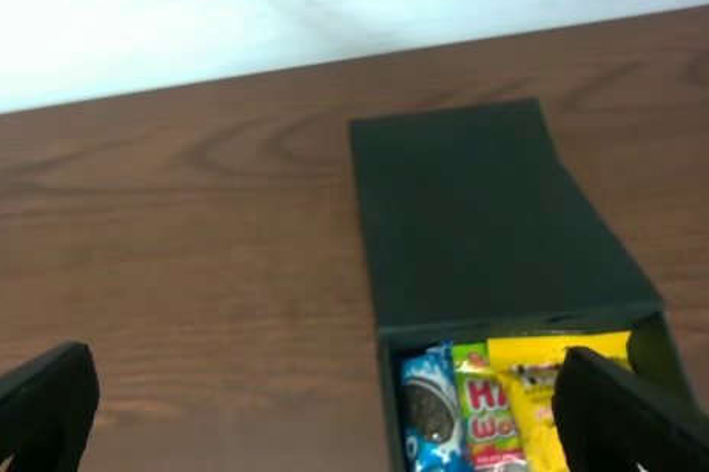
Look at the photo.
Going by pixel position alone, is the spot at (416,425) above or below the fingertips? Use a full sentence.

The spot at (416,425) appears below the fingertips in the 2D image.

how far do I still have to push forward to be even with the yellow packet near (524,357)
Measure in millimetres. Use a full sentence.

Along the tool axis, the yellow packet near (524,357) sits beyond the tool tip by 210 mm.

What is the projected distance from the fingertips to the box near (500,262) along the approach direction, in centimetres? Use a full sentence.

Counting only the direction the gripper points, the box near (500,262) is ahead of the jaw tips by 25.6 cm.

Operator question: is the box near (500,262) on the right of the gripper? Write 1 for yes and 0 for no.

1

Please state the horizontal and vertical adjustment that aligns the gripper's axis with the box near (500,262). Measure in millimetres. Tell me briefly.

Move 140 mm to the right and 147 mm down.

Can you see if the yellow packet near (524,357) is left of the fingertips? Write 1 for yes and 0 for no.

0

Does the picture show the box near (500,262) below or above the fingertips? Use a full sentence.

In the picture, the box near (500,262) is above the fingertips.

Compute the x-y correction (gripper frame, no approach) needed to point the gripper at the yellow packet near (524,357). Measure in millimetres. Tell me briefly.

You'd move 152 mm to the right and 199 mm down.

